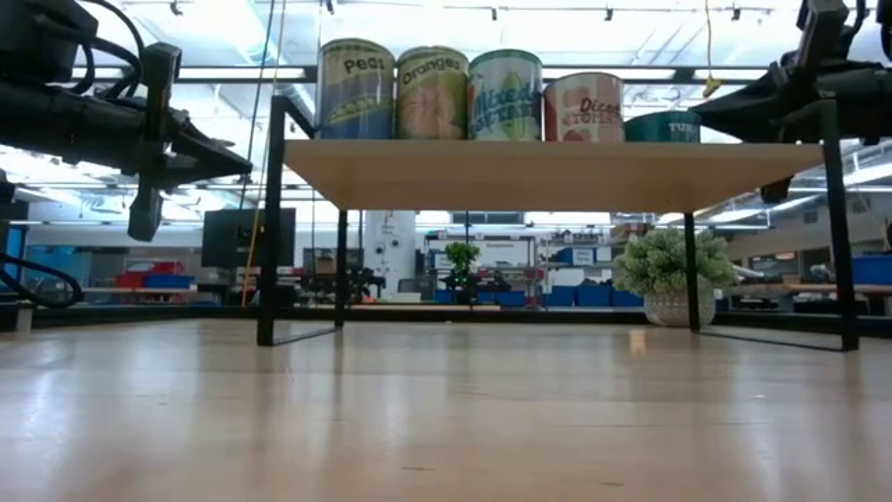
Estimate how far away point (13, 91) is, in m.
0.365
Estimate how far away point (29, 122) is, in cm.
36.9
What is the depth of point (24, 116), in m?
0.366
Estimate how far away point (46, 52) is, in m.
0.377
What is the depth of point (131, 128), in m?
0.393
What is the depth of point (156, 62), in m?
0.375
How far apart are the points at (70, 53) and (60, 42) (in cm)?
1.1
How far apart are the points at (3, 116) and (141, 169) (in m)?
0.098
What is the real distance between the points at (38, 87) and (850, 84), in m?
0.670
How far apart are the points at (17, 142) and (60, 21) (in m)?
0.108
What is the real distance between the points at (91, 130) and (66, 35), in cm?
8.6
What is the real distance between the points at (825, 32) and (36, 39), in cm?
61.9
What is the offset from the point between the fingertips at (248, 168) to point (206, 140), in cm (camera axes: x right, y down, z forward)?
-3.3, -2.4, -1.9
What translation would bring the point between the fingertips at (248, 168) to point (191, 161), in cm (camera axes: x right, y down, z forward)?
-4.8, -0.3, -2.0
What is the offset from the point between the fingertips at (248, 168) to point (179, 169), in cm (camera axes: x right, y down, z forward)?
-4.5, 0.9, -4.5
